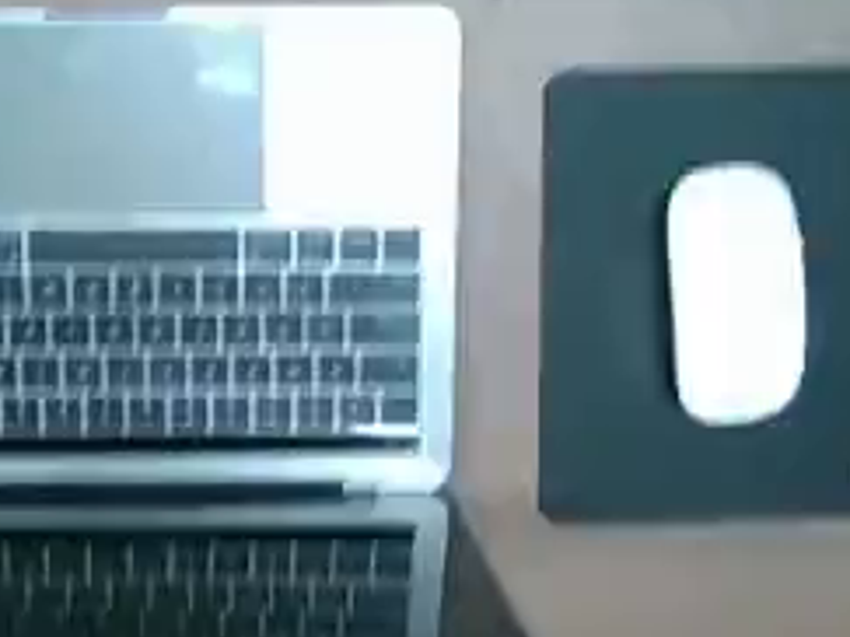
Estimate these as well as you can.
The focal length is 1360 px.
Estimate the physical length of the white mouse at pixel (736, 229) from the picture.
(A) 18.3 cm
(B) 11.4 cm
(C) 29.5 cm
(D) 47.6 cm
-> B
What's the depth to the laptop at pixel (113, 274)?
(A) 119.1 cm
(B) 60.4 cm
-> B
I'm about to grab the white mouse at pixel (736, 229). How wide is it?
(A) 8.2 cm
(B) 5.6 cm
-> B
